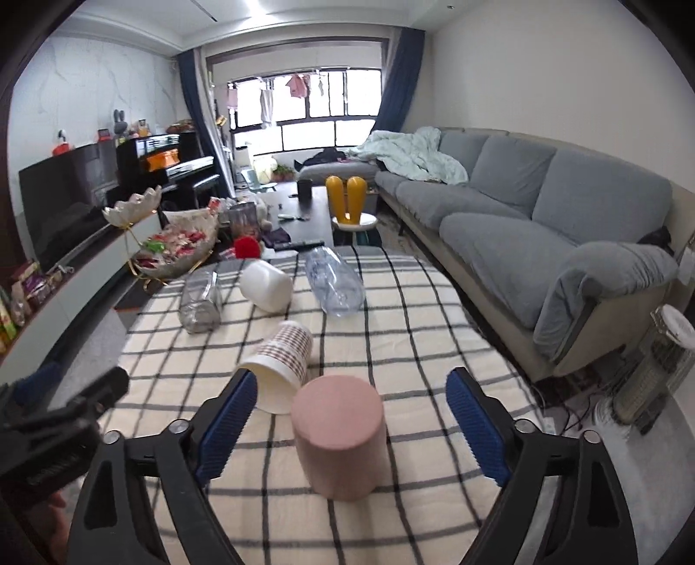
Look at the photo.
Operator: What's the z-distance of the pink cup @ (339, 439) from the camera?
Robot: Roughly 138 millimetres from the viewpoint.
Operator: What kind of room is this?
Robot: A living room
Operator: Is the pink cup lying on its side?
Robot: No, the pink cup is upside down or standing upright.
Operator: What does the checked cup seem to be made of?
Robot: Paper
